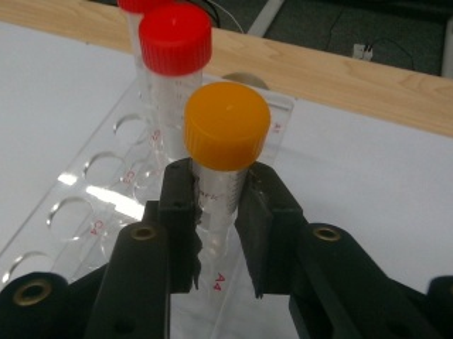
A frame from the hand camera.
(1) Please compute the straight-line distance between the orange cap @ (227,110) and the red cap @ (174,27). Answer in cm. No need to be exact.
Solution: 4 cm
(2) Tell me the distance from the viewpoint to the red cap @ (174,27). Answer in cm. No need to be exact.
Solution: 8 cm
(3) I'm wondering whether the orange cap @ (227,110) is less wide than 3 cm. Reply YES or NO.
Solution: YES
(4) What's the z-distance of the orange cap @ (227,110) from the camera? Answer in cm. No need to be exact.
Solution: 6 cm
